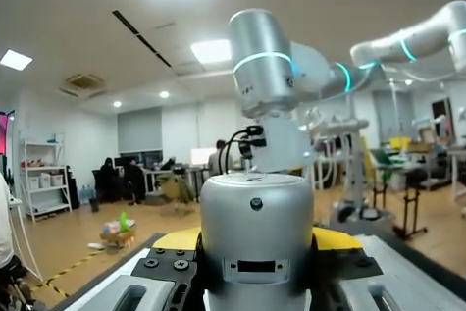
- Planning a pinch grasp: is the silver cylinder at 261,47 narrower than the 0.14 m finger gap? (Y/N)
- Y.
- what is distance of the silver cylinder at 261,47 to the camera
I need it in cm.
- ~30.1 cm.
